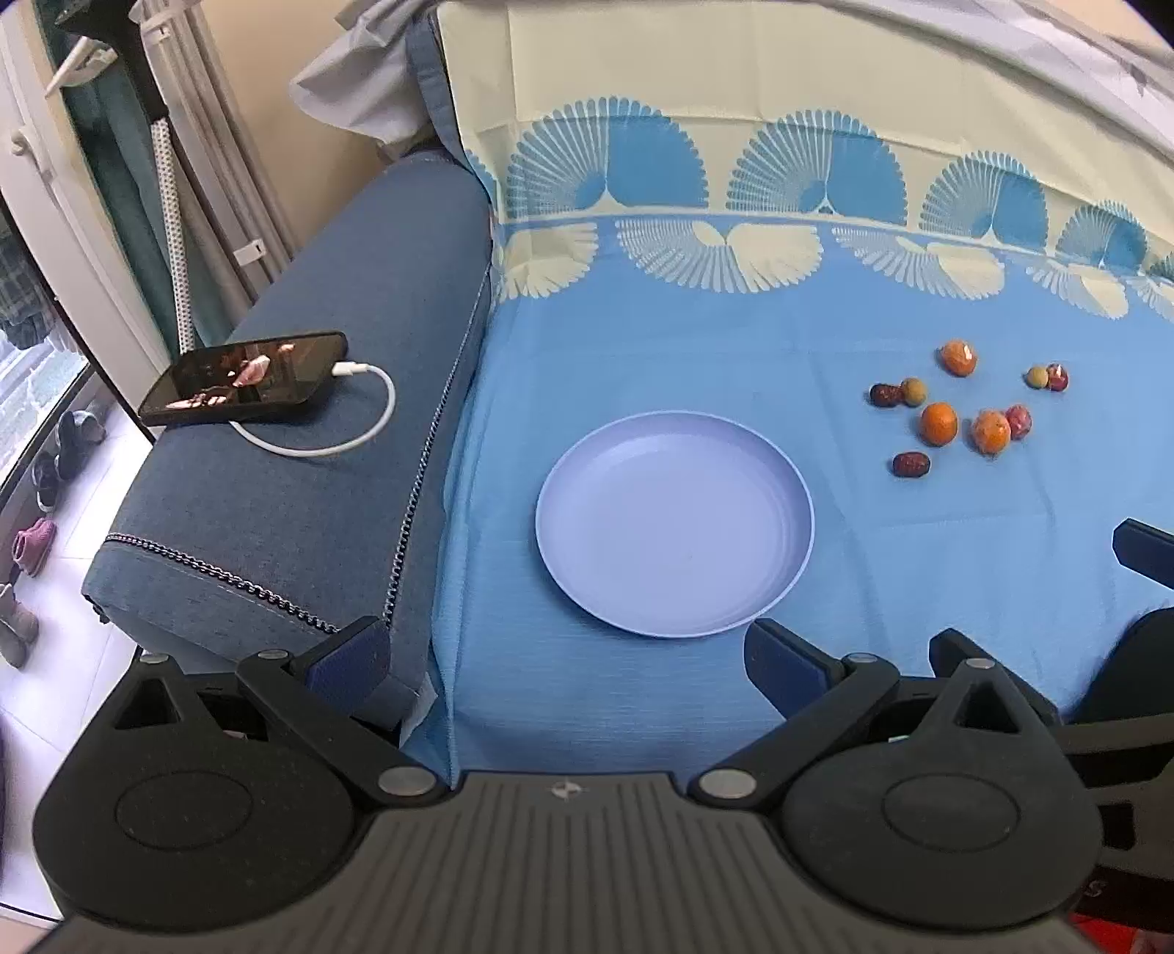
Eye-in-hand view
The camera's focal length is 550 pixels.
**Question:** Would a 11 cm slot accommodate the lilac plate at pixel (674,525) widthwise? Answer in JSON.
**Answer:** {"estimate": false}

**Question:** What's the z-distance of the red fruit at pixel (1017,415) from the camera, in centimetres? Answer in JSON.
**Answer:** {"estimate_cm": 38.5}

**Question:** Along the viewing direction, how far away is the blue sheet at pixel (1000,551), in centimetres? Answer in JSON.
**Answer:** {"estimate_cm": 33.3}

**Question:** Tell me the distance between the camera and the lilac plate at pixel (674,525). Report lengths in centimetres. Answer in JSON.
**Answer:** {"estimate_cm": 39.7}

